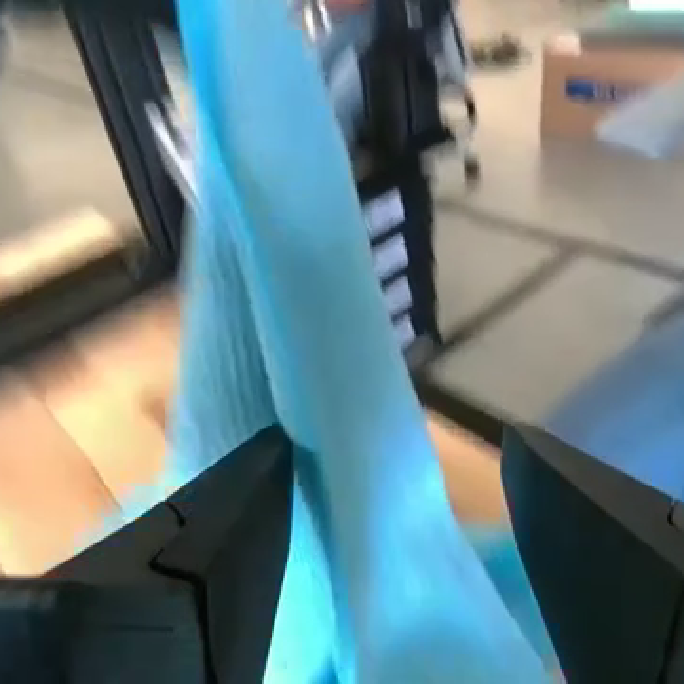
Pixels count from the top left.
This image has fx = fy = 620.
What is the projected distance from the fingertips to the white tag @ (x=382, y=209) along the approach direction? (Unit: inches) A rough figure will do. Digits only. 17
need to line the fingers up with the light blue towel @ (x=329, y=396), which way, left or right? left
